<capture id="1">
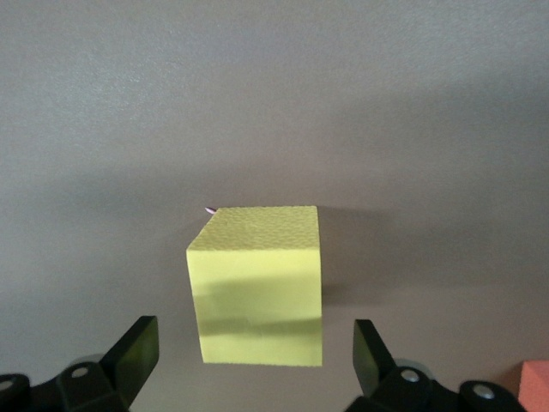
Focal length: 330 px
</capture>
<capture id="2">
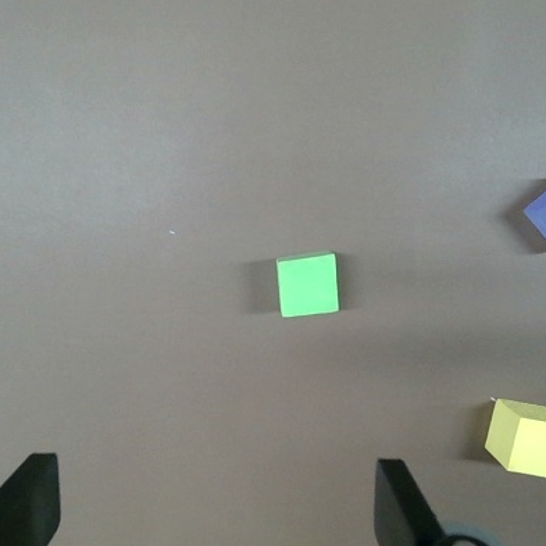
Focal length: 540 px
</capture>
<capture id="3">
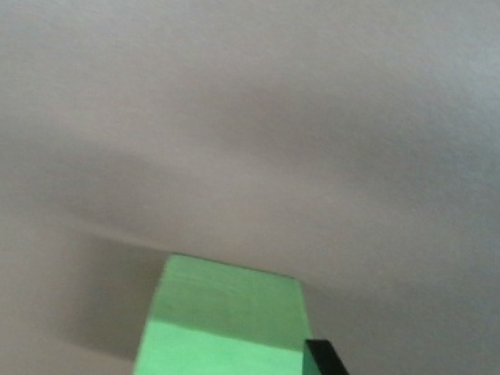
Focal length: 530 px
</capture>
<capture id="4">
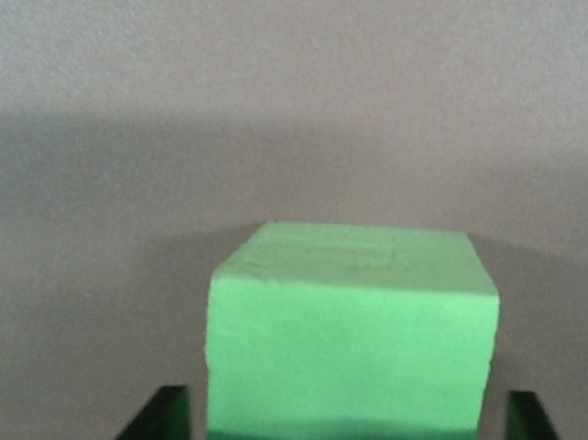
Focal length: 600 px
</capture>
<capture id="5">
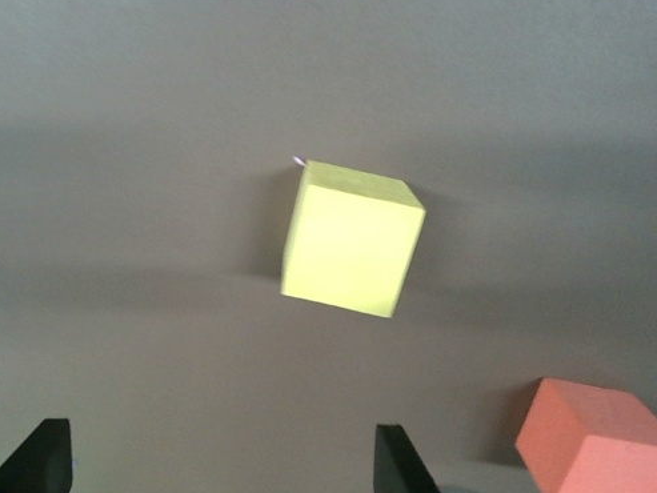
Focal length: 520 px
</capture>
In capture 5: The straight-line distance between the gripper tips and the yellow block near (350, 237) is 5 inches.
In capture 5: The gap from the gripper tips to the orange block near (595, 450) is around 10 inches.
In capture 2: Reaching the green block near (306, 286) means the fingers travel 3 inches to the right, 1 inch up and 16 inches forward.
